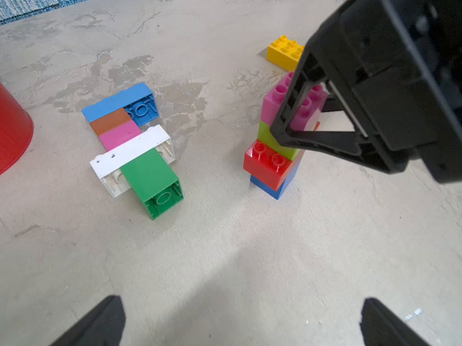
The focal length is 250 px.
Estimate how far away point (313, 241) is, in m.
0.21
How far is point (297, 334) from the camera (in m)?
0.17
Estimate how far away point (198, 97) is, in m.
0.29
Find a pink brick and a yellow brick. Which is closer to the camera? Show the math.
Pink brick: at (127, 130), depth ≈ 21.5 cm
Yellow brick: at (284, 50), depth ≈ 31.8 cm
Comparison: 21.5 < 31.8
Closer to the camera: pink brick
